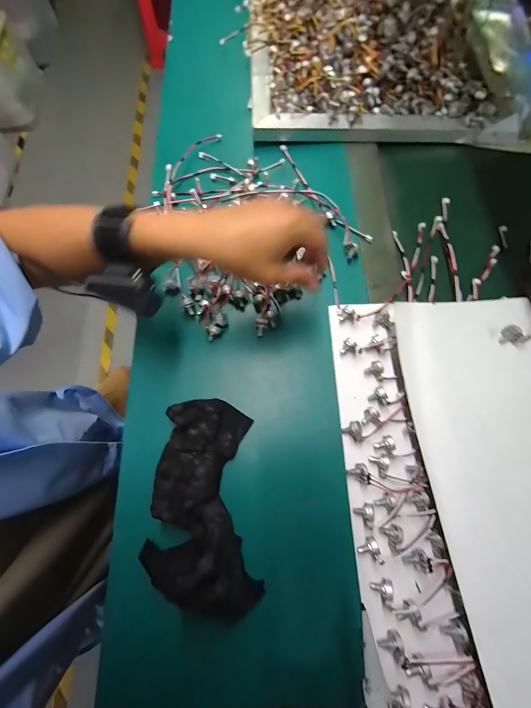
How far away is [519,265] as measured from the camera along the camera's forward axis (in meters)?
0.381

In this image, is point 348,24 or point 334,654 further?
point 348,24

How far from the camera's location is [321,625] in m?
0.248

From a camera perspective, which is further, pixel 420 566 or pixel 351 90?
pixel 351 90

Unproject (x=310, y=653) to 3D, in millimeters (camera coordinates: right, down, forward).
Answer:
(37, 250, 232)

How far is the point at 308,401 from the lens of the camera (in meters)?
0.441

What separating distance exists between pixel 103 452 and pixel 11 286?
0.209 metres

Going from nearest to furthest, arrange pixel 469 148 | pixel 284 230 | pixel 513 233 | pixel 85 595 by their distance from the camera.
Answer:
pixel 284 230
pixel 85 595
pixel 513 233
pixel 469 148

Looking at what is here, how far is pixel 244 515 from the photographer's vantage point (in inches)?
14.40

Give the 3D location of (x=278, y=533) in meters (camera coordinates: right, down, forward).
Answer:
(0.015, 0.220, 0.341)

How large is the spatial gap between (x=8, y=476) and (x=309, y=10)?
2.380 ft

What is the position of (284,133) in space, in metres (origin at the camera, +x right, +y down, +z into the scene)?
(0.029, -0.340, 0.430)

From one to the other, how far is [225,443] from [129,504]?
0.422 feet

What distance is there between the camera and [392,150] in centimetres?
43.8

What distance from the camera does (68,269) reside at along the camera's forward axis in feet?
0.861

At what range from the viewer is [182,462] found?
288mm

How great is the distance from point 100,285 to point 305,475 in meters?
0.339

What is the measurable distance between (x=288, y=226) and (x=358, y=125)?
34.0 cm

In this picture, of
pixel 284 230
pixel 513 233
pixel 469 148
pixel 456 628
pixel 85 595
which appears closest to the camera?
pixel 284 230

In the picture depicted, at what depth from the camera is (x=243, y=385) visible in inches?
17.85

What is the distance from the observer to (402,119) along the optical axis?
431 mm

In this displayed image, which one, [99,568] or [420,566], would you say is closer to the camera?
[420,566]

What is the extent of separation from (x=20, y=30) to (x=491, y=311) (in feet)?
7.689
